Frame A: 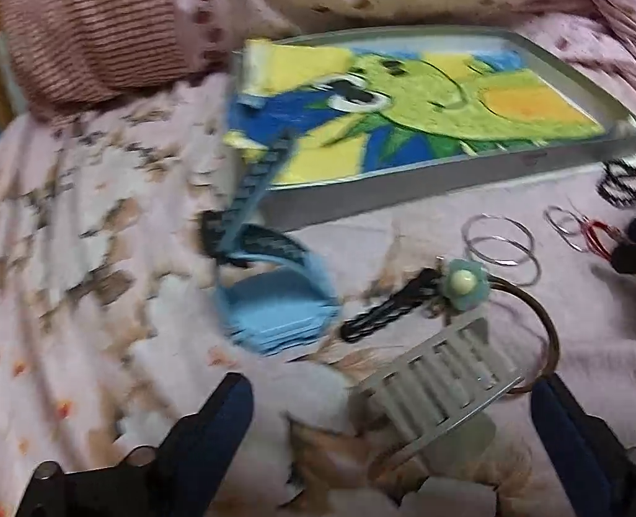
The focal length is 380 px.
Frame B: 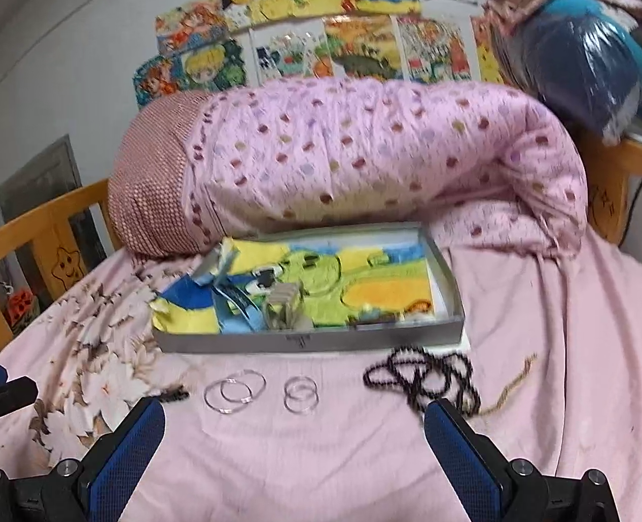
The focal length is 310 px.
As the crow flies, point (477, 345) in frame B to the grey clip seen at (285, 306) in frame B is 20 centimeters.
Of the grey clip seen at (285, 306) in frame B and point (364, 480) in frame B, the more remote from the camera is the grey clip seen at (285, 306) in frame B.
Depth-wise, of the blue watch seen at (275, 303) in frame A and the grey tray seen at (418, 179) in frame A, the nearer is the blue watch.
